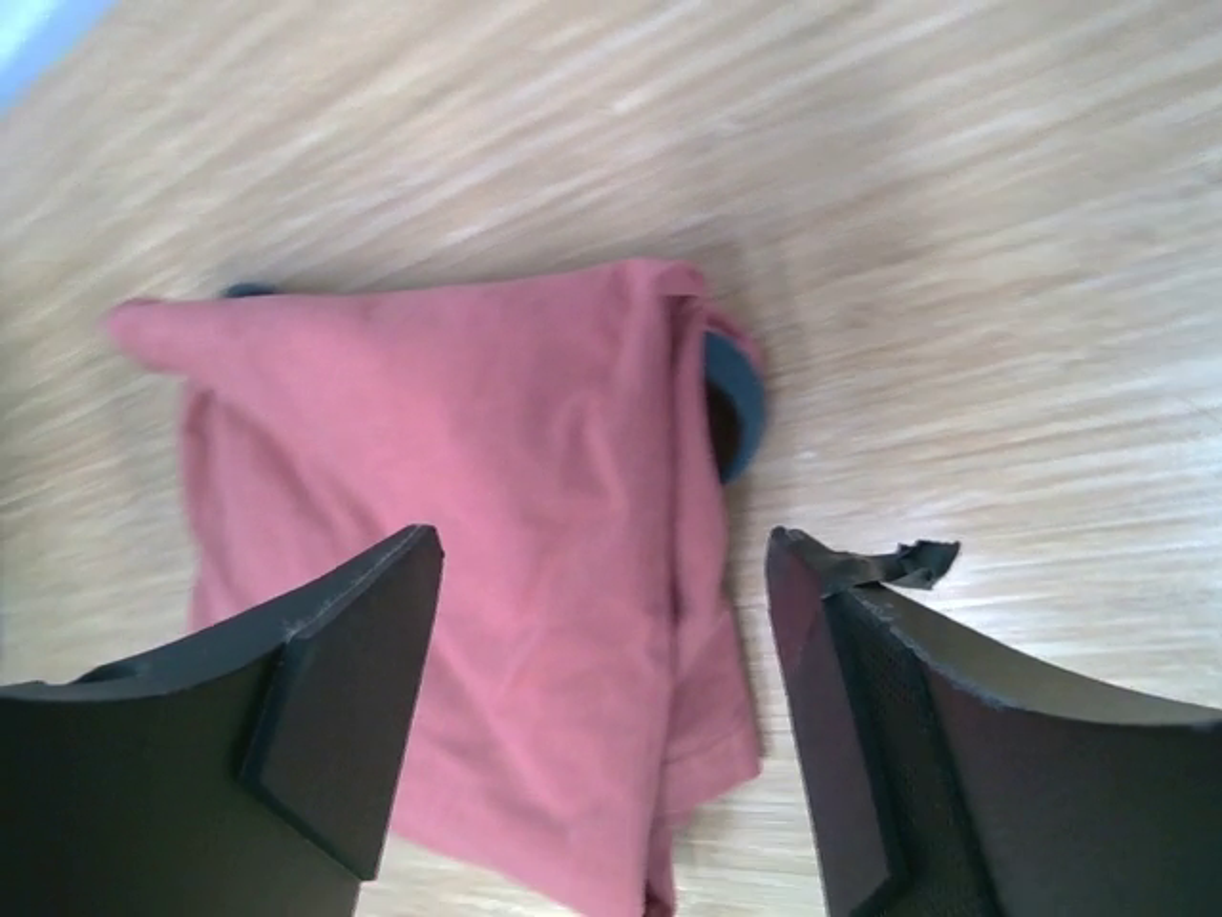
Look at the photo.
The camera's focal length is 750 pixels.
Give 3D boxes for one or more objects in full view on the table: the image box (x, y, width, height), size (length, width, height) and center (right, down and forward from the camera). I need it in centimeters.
- blue cup: [705, 331, 61, 152], [4.6, 1.5, 1.9], [4.0, -1.6, 23.2] cm

